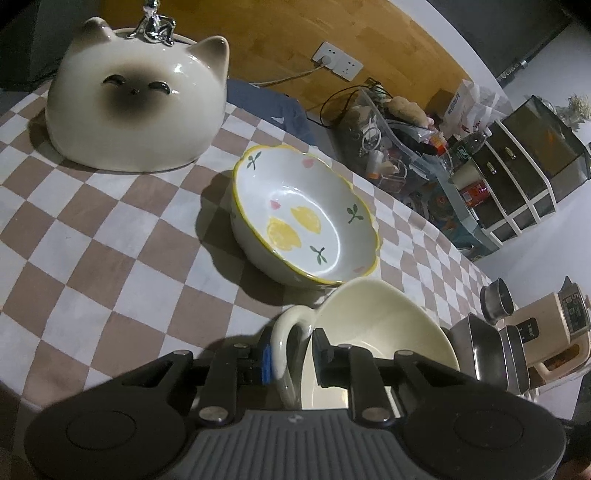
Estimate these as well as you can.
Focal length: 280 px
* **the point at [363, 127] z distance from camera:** 78 centimeters
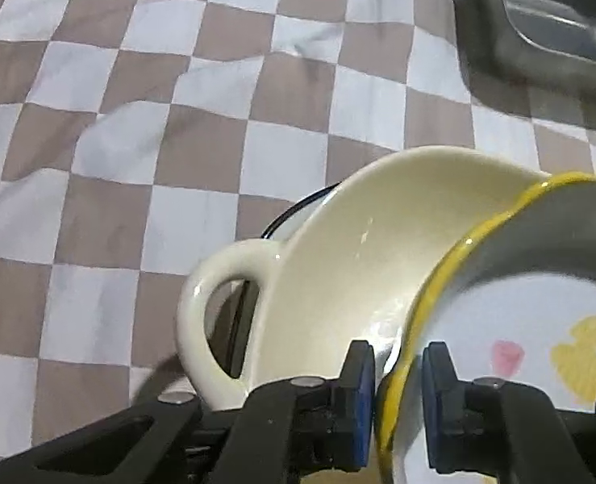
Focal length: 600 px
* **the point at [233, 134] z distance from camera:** 27 centimeters
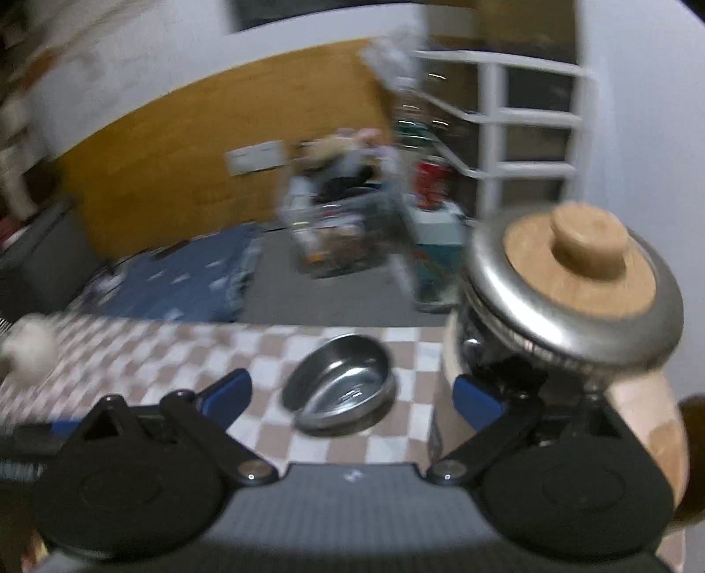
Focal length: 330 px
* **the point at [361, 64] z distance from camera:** 77 centimeters
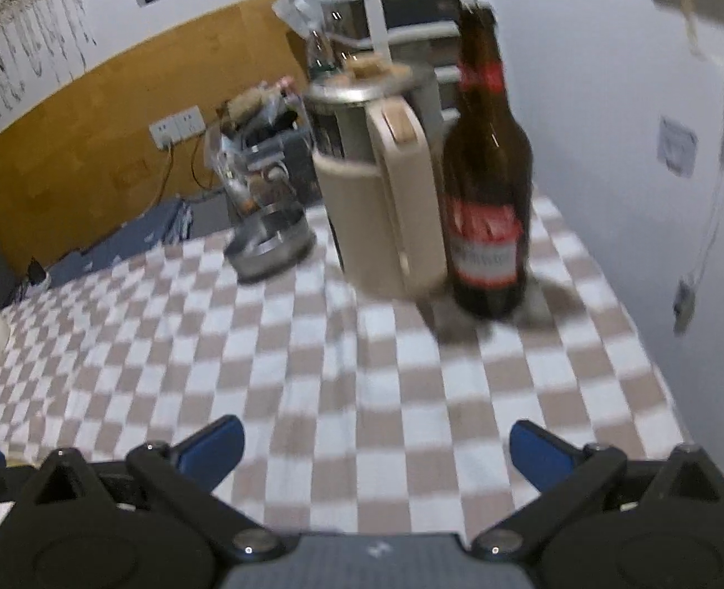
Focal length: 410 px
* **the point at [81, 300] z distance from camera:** 57 centimeters
